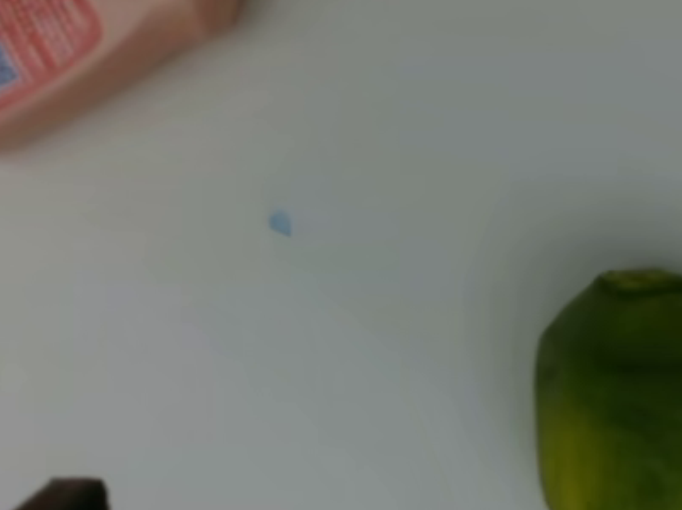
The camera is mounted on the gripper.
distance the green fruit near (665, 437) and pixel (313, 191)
Measured in 3D, the distance from the green fruit near (665, 437) to pixel (313, 191) is 11.9 centimetres.
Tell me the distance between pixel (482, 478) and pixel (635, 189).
The estimated distance from pixel (635, 189) to pixel (482, 478) is 9.1 centimetres.
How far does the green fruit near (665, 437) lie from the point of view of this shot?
The image puts the green fruit near (665, 437) at a depth of 22.3 centimetres.
